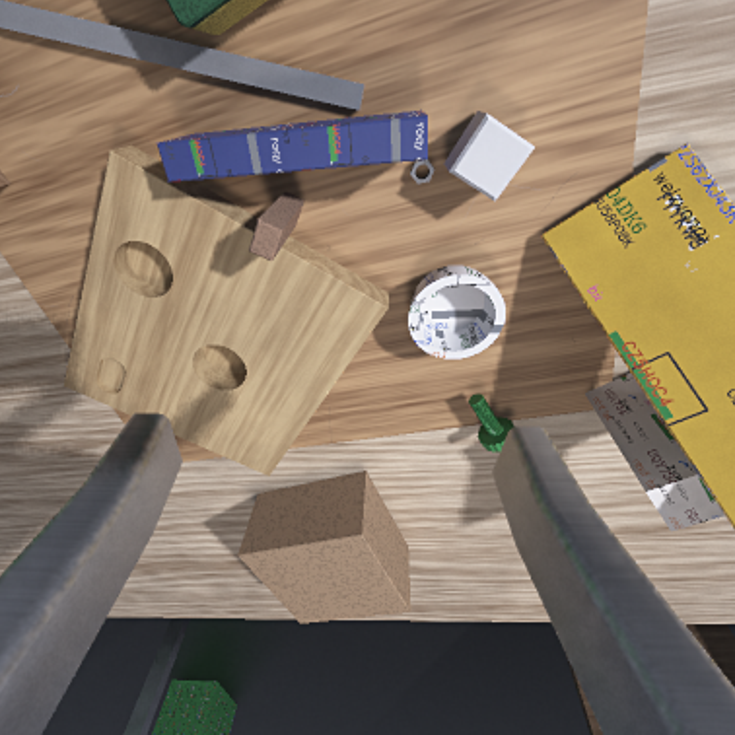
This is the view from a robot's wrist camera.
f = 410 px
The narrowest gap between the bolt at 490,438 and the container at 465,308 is 0.04 m.
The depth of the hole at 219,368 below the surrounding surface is 0.02 m.
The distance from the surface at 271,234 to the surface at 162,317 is 0.10 m.
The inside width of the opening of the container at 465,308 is 0.04 m.
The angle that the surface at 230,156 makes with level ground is 0°.
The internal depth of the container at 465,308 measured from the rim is 0.02 m.
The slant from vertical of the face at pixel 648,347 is 55°.
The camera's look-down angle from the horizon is 55°.
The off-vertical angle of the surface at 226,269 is 90°.
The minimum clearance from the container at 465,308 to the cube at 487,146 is 0.04 m.
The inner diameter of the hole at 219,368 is 0.03 m.
